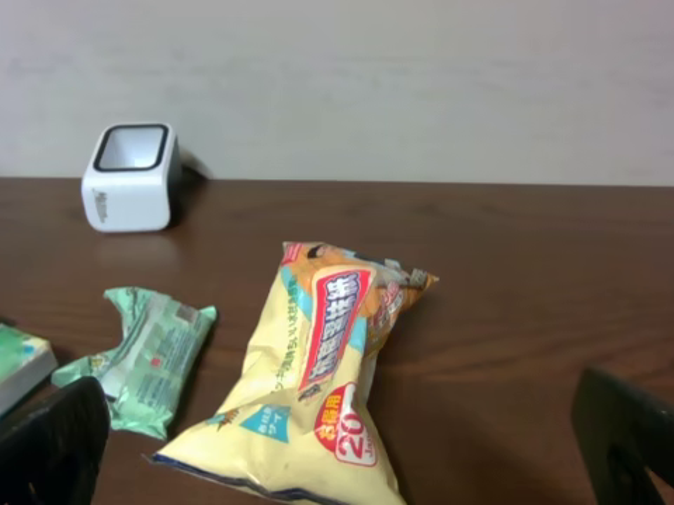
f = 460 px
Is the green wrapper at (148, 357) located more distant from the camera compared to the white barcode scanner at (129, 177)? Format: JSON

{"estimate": false}

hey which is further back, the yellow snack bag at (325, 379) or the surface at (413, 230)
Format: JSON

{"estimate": "surface at (413, 230)"}

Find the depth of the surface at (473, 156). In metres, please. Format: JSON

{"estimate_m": 0.565}

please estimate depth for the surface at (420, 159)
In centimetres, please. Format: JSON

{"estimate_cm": 56.9}

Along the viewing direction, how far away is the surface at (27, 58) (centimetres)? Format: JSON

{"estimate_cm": 52.1}

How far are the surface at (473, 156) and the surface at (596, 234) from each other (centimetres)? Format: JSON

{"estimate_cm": 16.8}

